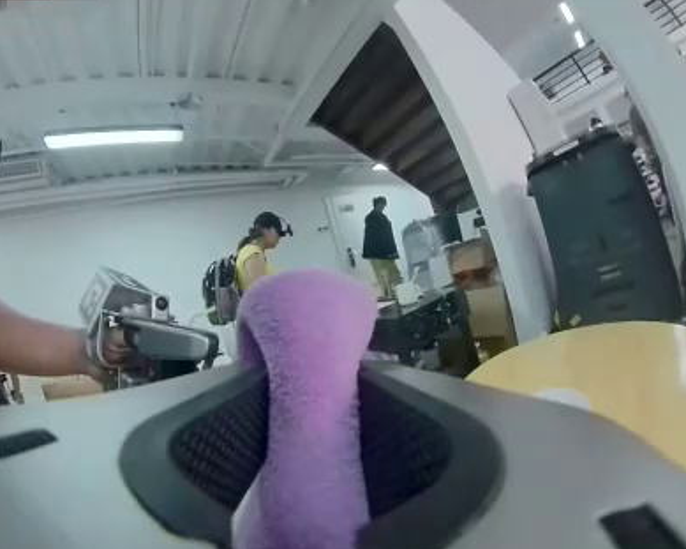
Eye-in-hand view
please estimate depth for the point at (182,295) Approximately 261.5 centimeters.
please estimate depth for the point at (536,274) Approximately 131.2 centimeters.
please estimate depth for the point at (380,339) Approximately 109.7 centimeters.
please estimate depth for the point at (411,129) Approximately 235.7 centimeters.
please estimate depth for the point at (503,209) Approximately 122.7 centimeters.
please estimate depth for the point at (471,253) Approximately 180.4 centimeters.
